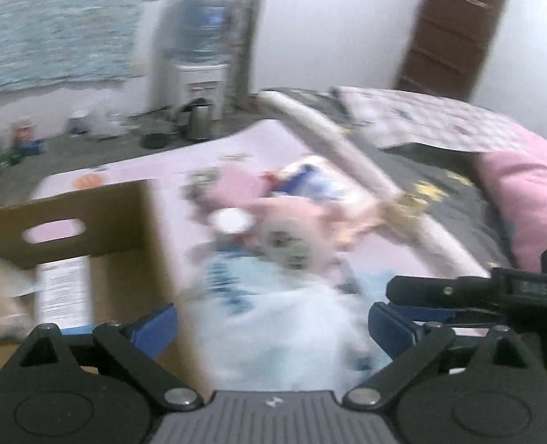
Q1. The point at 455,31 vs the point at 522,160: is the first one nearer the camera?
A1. No

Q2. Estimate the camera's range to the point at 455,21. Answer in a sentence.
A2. The camera is 1.849 metres from the point at 455,21.

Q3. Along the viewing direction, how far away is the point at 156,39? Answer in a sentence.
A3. It's 1.406 metres away.

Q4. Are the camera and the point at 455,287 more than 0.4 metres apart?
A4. No

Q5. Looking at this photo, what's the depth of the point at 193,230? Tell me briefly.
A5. Around 0.453 metres.

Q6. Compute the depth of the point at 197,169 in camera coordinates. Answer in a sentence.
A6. I'd estimate 0.567 metres.

